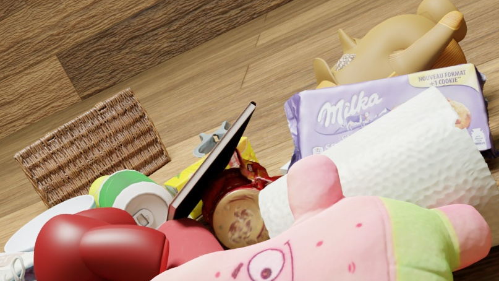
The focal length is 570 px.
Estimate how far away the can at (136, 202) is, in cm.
80.4
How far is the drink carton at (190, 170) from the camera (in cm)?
80.7
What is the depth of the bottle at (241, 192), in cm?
63.2
